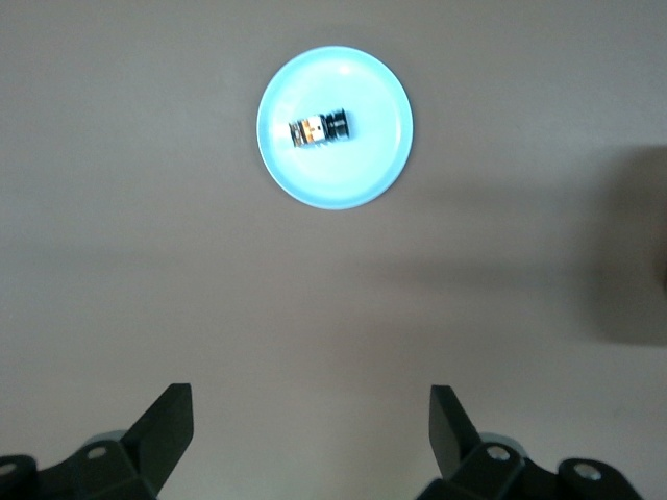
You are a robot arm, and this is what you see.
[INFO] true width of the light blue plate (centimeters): 18.4
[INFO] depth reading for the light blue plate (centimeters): 50.2
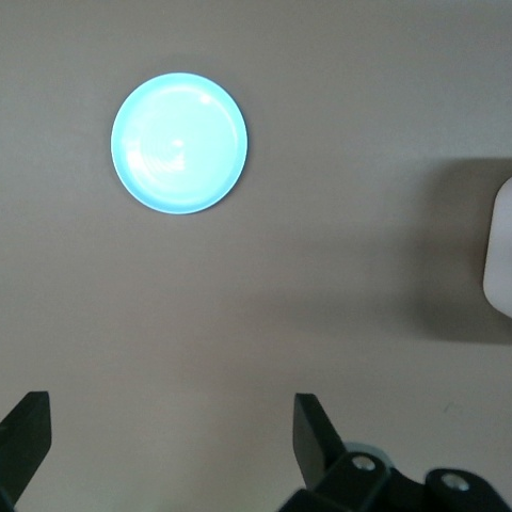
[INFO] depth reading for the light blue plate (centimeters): 56.7
